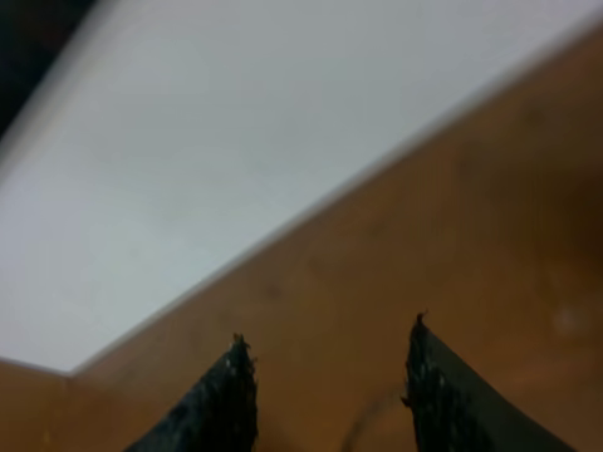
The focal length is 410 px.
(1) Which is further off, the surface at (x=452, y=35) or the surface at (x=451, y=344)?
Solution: surface at (x=452, y=35)
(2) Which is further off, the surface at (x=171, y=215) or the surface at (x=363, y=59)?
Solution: surface at (x=171, y=215)
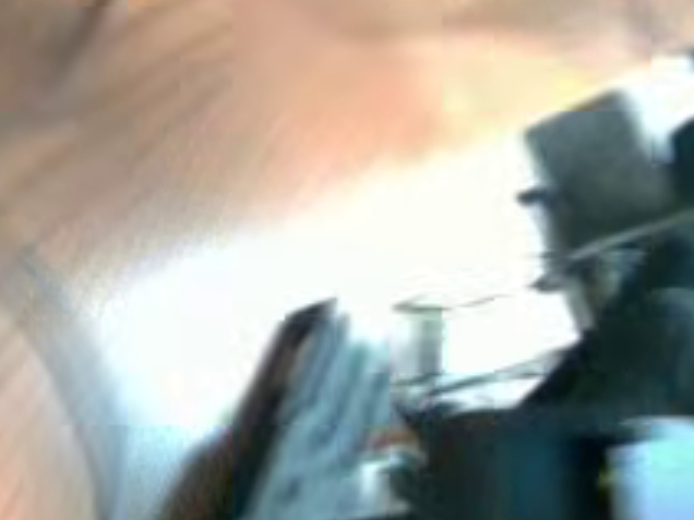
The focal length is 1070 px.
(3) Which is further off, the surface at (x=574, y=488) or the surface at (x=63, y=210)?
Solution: surface at (x=63, y=210)
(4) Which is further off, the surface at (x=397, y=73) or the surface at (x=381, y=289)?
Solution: surface at (x=397, y=73)
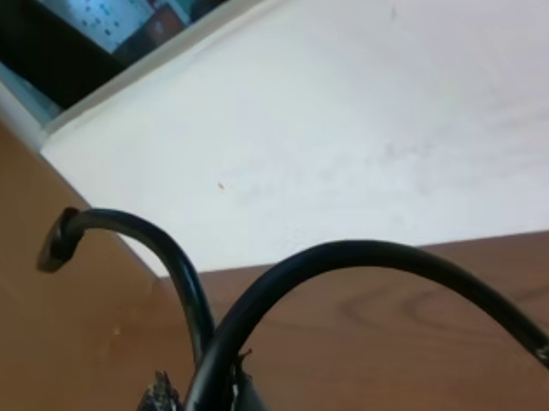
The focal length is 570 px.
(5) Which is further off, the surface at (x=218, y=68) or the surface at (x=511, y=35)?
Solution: surface at (x=218, y=68)
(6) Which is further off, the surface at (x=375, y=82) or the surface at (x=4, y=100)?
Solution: surface at (x=4, y=100)
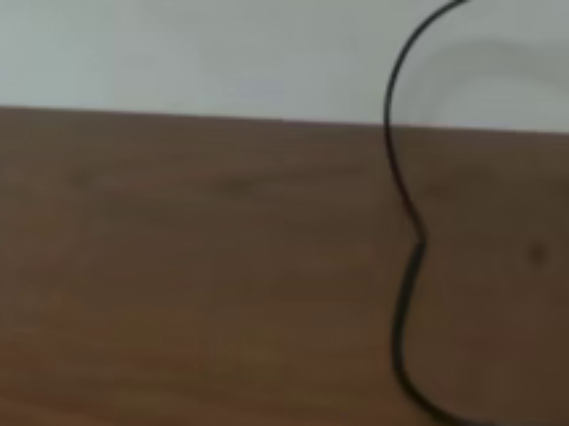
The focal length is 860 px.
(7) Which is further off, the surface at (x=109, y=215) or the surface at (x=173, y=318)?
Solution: surface at (x=109, y=215)
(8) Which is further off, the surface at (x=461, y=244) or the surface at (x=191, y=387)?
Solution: surface at (x=461, y=244)
